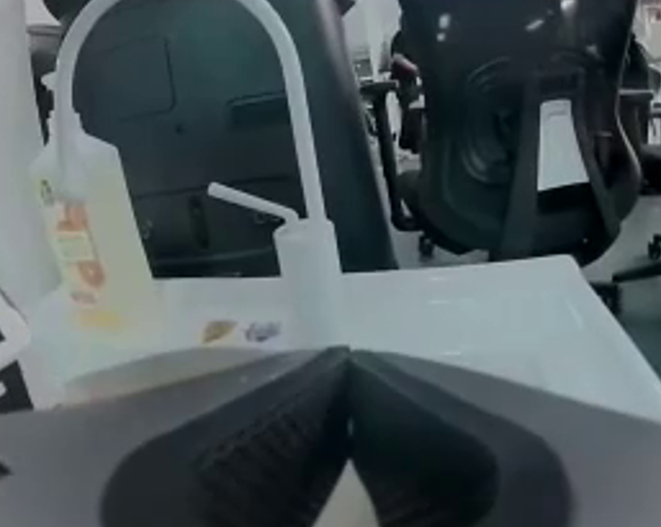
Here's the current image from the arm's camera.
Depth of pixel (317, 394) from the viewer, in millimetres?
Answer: ~103 mm
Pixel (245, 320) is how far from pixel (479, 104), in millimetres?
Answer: ~541 mm
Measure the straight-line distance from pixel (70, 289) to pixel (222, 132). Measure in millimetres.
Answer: ~304 mm
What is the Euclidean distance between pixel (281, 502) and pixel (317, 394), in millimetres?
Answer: ~29 mm
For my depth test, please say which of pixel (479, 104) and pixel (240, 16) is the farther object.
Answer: pixel (479, 104)
